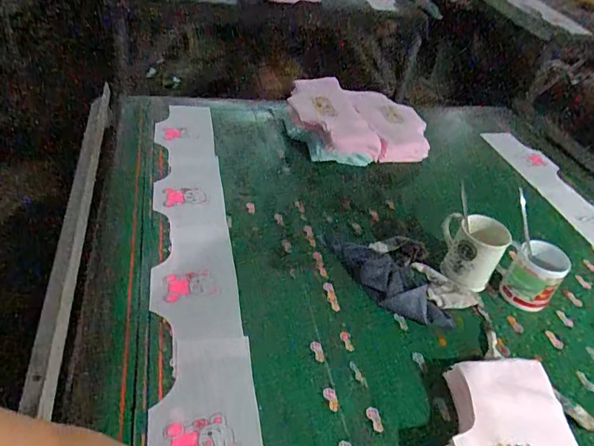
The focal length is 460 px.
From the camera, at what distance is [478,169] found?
3.433 ft

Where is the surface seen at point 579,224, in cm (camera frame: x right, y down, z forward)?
(63.3, 0.2, 103.6)

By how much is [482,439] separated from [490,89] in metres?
2.049

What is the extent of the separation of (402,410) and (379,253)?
1.006 ft

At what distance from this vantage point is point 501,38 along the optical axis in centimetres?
219.3

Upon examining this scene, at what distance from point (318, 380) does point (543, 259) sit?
1.458 feet

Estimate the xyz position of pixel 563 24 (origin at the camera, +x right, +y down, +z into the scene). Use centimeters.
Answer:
(112.1, -83.3, 194.7)

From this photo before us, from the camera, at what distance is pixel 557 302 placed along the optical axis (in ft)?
2.696

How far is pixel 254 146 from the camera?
124.0 cm

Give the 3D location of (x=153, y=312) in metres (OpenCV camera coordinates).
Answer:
(-0.217, 0.135, 0.700)

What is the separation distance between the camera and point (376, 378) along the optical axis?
66.6 centimetres

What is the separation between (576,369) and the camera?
28.65 inches

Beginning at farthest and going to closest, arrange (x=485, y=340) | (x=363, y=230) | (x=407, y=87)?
(x=407, y=87), (x=363, y=230), (x=485, y=340)

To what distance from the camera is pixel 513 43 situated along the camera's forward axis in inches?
84.25

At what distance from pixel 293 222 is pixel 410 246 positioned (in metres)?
0.229

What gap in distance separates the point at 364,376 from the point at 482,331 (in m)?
0.224

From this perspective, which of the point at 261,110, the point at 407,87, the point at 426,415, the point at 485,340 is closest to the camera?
the point at 426,415

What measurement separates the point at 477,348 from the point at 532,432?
0.149 m

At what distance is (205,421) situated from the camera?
0.586m

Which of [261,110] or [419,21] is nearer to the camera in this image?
[261,110]

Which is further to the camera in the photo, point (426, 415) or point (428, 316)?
point (428, 316)

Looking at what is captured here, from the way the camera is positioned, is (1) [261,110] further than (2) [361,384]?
Yes

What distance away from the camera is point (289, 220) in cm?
91.6
